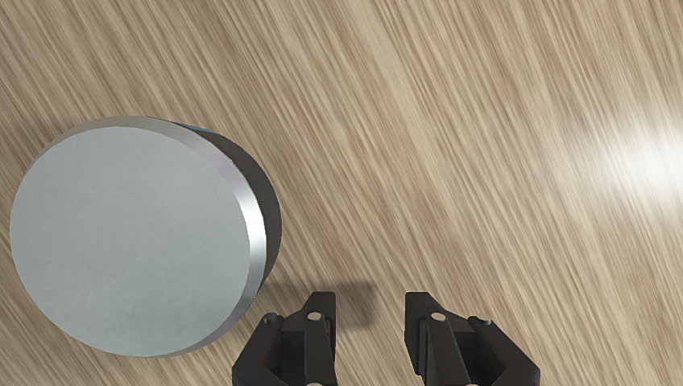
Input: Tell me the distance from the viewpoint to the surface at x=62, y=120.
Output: Approx. 117mm.
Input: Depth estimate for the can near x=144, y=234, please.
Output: Approx. 88mm.
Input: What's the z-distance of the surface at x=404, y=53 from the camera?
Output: Approx. 115mm.
